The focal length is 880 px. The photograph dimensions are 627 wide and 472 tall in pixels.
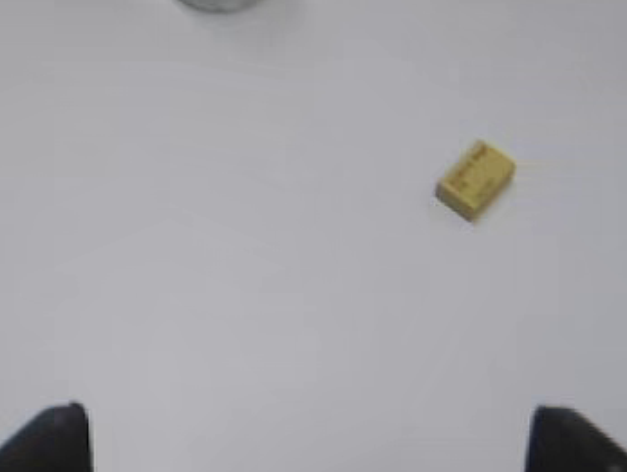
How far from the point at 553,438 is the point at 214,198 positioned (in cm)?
28.7

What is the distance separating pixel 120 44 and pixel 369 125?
13.0 cm

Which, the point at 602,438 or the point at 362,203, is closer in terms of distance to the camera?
the point at 602,438

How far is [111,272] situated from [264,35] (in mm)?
146

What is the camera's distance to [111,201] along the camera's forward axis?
381 millimetres

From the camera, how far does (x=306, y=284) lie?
14.14 inches

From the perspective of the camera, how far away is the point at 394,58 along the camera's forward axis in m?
0.42

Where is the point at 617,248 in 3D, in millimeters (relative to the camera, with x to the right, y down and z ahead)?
(125, 5, 370)

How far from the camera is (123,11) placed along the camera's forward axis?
44.1 cm

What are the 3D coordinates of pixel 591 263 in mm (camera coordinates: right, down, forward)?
(113, 11, 366)

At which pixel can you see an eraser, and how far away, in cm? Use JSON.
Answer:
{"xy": [476, 179], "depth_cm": 37.4}

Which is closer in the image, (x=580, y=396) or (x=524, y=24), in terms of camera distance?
(x=580, y=396)

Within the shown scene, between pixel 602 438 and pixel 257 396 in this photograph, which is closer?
pixel 602 438

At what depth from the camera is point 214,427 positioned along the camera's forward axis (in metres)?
0.33

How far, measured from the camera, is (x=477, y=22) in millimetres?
438

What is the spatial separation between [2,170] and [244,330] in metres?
0.14

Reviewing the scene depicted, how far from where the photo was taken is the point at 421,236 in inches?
14.65

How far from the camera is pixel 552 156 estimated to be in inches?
15.53
